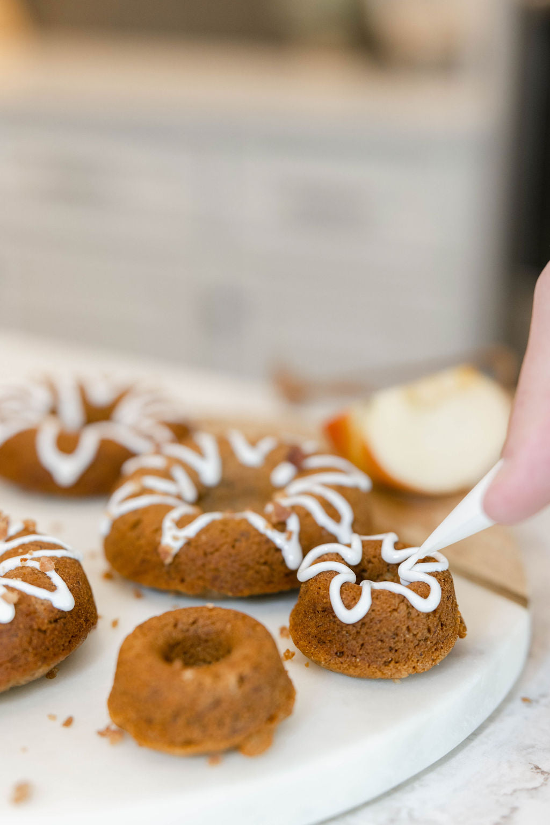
spatial distance the piping bag at <463, 517> to the apple slice at <427, 431>:
15 centimeters
the apple slice camera distance:
50 centimeters
point <67, 446> depth (from camera):
47 centimeters
distance between point <67, 446> and point <292, 515>:
10 centimeters
